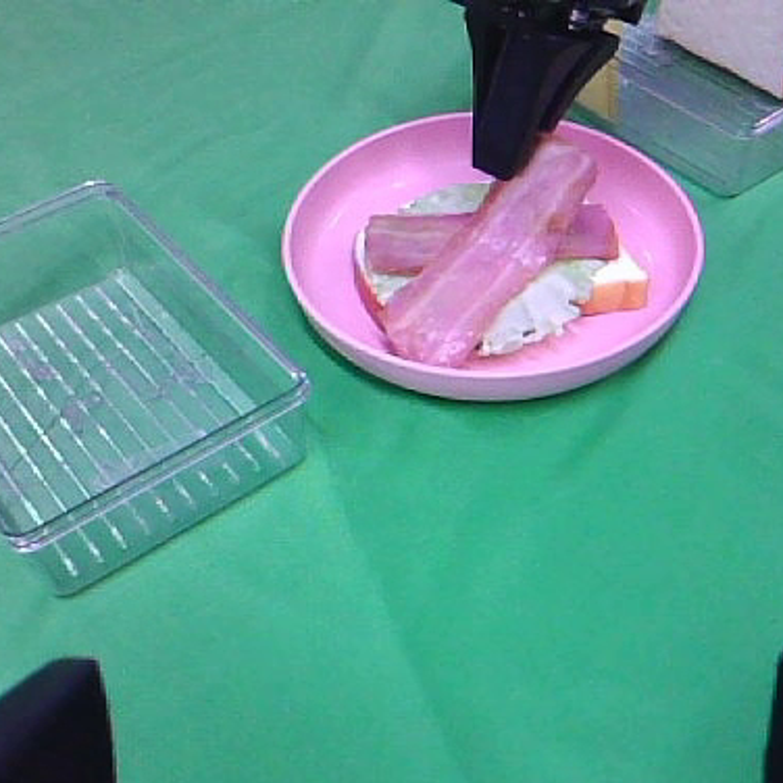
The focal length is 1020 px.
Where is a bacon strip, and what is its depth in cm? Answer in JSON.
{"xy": [436, 317], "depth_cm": 48.6}
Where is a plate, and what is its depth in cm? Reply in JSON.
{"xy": [390, 167], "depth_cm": 57.5}
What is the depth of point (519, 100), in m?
0.456
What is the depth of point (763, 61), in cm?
63.7
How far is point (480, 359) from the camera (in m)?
0.493
